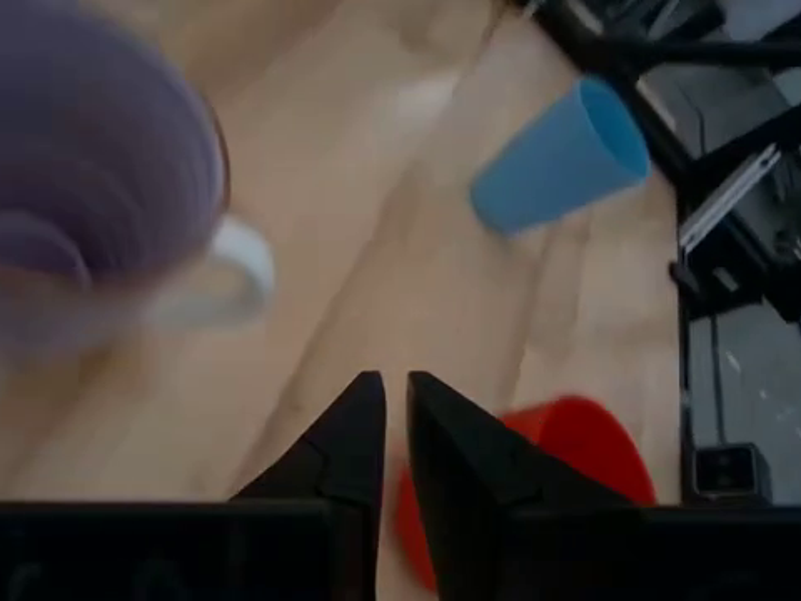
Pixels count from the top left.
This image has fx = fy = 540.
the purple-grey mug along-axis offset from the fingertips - 10 centimeters
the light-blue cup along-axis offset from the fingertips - 25 centimeters
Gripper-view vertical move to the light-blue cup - up
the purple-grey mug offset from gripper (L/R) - left by 12 centimeters
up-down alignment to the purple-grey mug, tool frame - up by 1 centimeter
